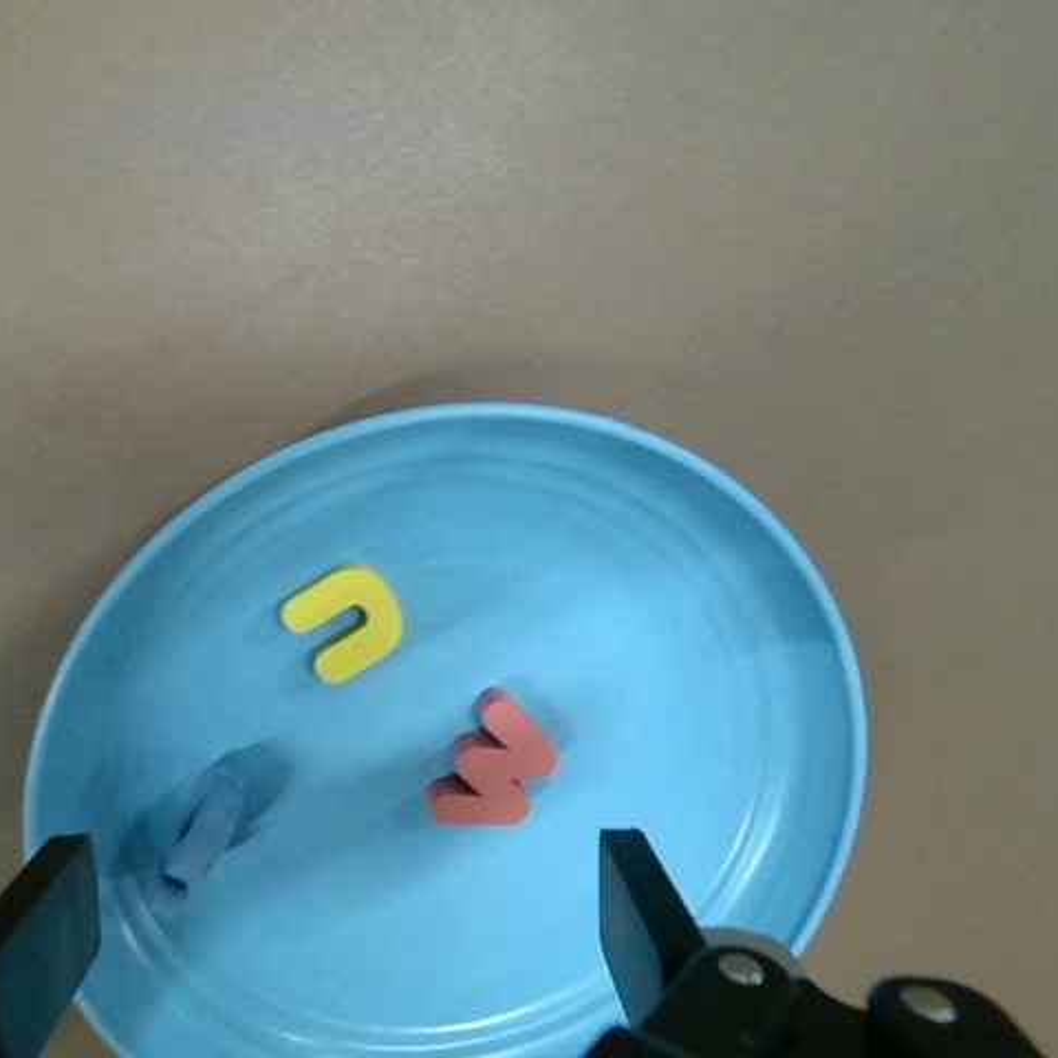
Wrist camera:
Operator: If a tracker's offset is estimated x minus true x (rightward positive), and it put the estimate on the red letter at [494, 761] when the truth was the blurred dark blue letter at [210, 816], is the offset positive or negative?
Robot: Positive
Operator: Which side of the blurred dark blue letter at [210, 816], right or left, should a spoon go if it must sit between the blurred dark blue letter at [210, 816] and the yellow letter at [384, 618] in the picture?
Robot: Right
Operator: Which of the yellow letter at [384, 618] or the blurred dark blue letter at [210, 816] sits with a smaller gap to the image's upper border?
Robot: The yellow letter
